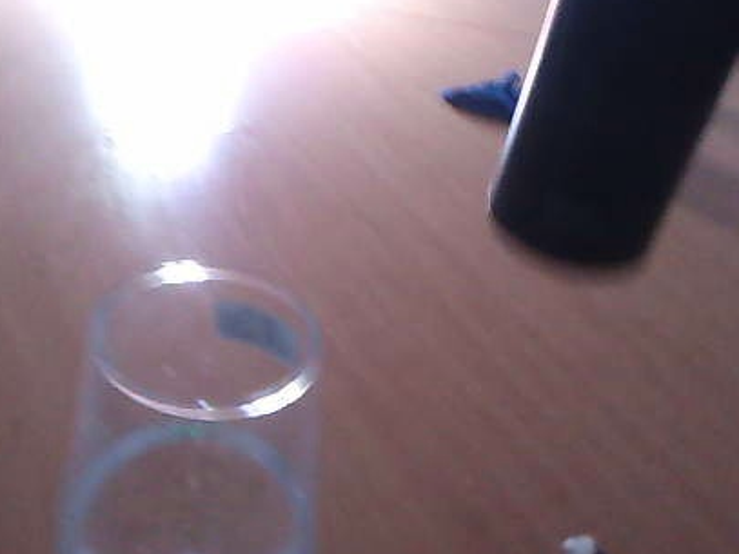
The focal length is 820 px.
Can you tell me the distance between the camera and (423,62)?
1025mm

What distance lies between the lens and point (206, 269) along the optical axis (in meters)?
0.604

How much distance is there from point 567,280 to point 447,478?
0.248 metres

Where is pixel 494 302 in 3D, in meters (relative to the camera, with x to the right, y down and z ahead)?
(0.094, 0.019, 0.627)

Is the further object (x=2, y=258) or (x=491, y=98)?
(x=491, y=98)

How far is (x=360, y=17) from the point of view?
3.714 feet

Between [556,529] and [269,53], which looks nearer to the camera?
[556,529]

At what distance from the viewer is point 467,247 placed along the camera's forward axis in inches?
26.96

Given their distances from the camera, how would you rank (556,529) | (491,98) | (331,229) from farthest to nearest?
(491,98) > (331,229) > (556,529)

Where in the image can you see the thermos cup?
(652, 6)

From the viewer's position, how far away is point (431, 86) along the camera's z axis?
3.150 ft

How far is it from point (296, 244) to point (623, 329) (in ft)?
0.834

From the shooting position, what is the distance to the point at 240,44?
981 millimetres

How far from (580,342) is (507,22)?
736mm

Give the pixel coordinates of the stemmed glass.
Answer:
(193, 469)

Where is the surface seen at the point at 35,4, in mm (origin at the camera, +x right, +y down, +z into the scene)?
(-415, -338, 987)

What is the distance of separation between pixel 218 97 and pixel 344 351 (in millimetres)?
404

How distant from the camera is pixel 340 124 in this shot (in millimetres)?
839

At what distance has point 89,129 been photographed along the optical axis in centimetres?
75.1
